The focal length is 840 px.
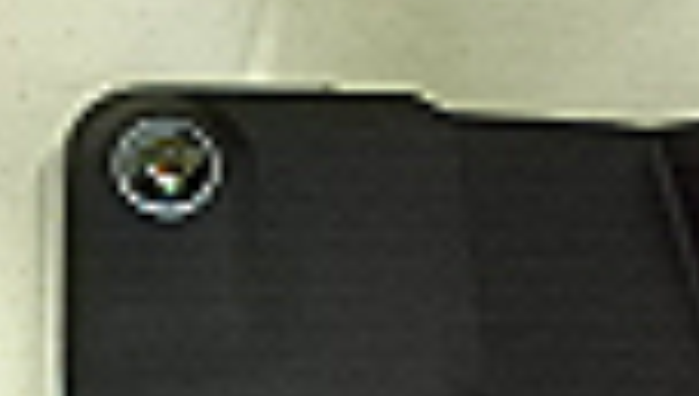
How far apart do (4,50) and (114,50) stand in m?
0.088

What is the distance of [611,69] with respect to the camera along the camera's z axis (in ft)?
2.998

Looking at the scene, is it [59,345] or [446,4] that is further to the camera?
[446,4]

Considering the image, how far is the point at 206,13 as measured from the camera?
0.809 m

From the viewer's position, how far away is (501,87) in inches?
34.34

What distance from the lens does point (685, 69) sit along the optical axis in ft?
3.082

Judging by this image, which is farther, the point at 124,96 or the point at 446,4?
the point at 446,4

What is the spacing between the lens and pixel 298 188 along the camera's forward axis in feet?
1.573

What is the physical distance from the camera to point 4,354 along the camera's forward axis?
696 millimetres

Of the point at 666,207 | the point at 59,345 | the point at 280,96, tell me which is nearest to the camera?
the point at 59,345

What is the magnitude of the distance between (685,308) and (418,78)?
393 mm

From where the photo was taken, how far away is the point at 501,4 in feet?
2.941

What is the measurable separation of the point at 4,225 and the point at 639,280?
0.510 meters

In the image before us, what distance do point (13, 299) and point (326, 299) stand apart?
363mm

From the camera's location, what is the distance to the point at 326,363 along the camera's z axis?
445 millimetres

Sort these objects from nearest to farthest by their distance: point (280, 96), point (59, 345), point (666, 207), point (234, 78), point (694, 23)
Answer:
point (59, 345) < point (280, 96) < point (666, 207) < point (234, 78) < point (694, 23)

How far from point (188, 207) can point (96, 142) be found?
0.058 meters

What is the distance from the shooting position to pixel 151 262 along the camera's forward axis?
1.477ft

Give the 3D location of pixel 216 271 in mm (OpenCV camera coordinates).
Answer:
(-70, 40, 455)

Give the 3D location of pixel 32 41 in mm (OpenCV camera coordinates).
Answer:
(-268, -130, 765)

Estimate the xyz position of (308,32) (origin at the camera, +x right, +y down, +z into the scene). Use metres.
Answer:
(-0.037, -0.156, 0.831)

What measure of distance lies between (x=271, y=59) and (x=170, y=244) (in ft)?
1.281

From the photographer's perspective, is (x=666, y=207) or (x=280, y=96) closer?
(x=280, y=96)
